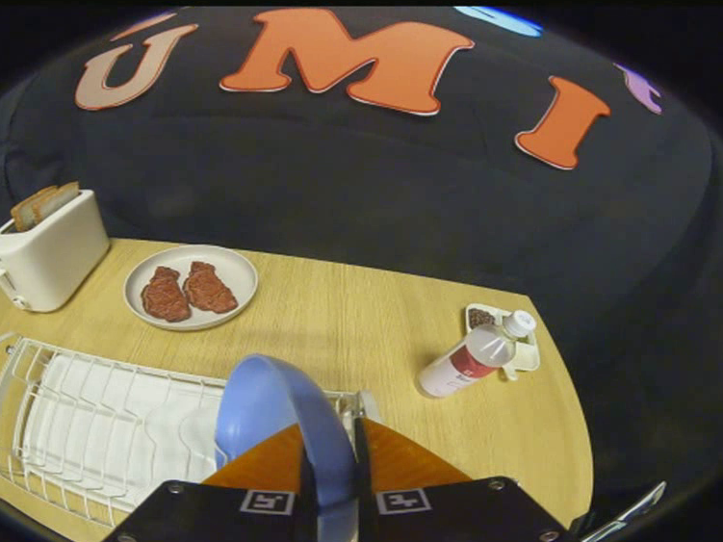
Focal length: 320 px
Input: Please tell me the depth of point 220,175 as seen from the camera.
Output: About 43.8 centimetres
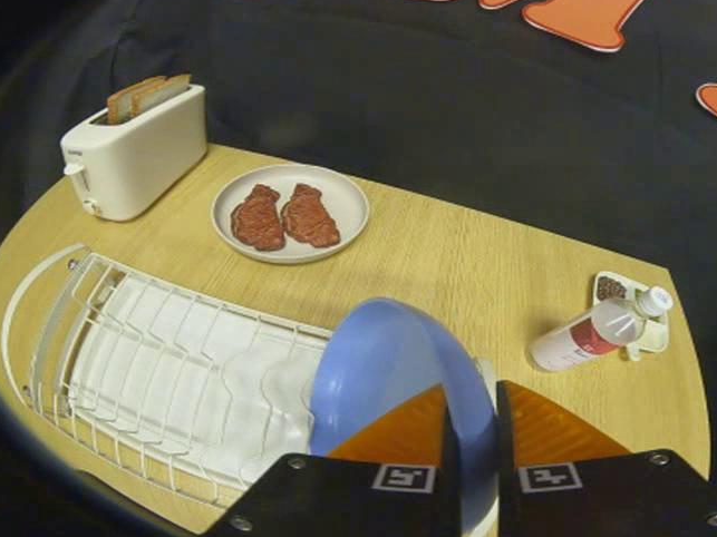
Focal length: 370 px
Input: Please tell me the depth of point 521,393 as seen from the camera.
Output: About 11.6 centimetres
